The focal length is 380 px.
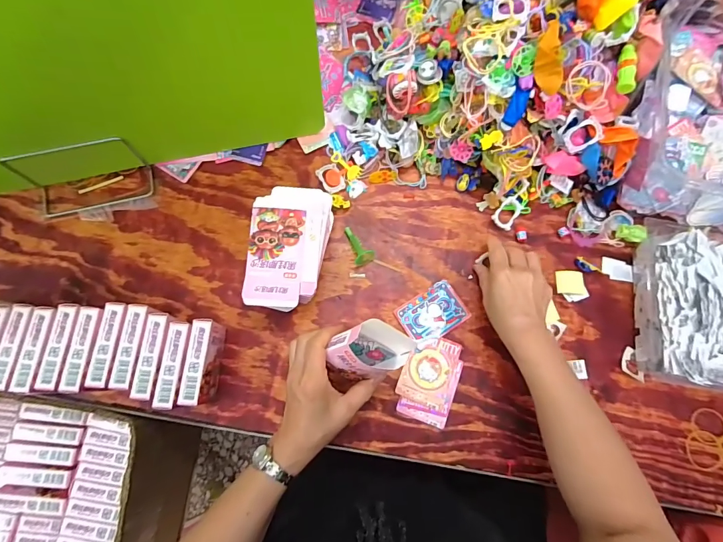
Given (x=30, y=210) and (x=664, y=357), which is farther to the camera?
(x=30, y=210)

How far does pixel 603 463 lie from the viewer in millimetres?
361

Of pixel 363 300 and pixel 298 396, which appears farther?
pixel 363 300

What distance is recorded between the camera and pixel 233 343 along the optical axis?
49.4cm

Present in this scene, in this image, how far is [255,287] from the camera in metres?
0.456

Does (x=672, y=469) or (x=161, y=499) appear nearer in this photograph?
(x=672, y=469)

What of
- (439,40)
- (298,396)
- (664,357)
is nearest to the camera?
(298,396)

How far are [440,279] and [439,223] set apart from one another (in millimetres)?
82

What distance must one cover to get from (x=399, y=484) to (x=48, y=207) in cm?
60.5

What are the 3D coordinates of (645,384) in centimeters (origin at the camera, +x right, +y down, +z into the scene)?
(36.2, 14.5, 48.9)

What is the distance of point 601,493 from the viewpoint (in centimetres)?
35.6

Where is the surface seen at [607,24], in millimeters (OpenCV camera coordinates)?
(290, -291, 452)

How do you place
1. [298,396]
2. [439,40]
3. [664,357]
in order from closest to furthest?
[298,396] → [664,357] → [439,40]

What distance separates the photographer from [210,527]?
359 mm

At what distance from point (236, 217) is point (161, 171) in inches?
5.21

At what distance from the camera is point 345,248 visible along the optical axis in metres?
0.533

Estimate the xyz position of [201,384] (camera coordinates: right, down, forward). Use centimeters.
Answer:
(-17.7, 12.5, 42.3)

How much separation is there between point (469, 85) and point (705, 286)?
0.375 meters

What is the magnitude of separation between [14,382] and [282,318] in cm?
29.0

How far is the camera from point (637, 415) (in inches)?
18.95

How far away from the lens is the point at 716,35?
0.589 meters

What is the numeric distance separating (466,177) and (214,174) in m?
0.365

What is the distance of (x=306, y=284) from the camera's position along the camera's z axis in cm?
46.2
